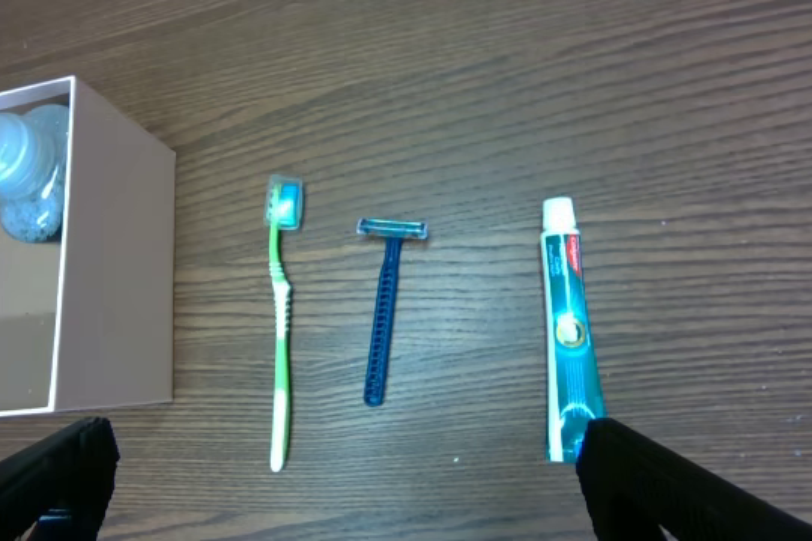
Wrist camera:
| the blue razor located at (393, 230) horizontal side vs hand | right |
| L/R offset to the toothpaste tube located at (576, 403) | right by 0.125 m |
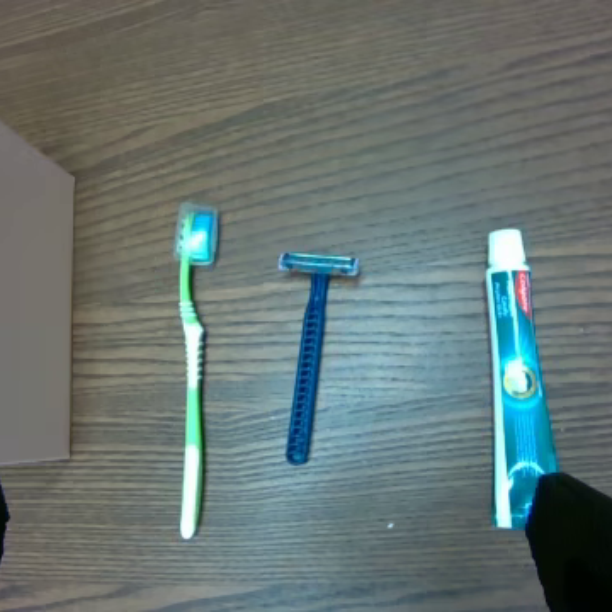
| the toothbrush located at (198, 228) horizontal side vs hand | left |
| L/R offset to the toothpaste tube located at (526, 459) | right by 0.125 m |
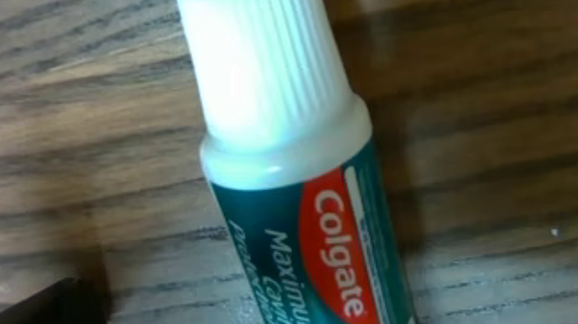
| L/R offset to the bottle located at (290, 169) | left by 0.008 m |
